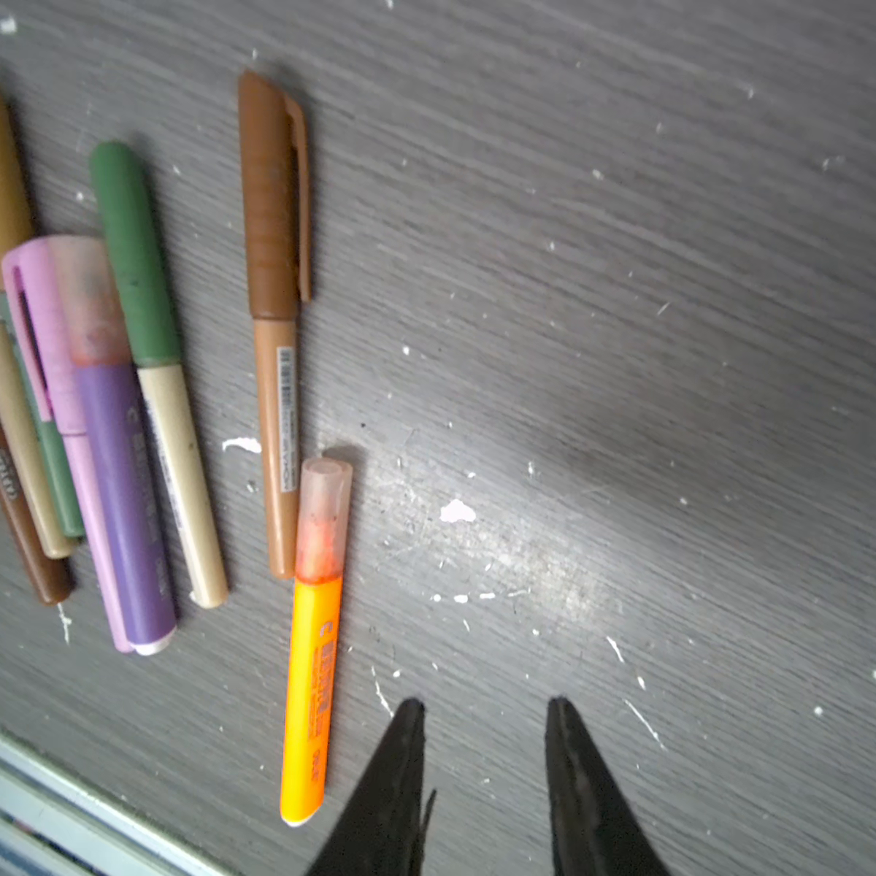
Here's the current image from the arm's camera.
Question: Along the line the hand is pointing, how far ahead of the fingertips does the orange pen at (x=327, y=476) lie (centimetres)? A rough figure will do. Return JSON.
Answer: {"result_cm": 6}

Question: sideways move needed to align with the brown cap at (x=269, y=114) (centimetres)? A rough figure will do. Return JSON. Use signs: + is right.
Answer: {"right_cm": -6}

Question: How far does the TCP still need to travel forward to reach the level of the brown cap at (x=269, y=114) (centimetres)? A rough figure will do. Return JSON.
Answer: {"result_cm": 9}

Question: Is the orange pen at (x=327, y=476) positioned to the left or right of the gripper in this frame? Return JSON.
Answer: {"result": "left"}

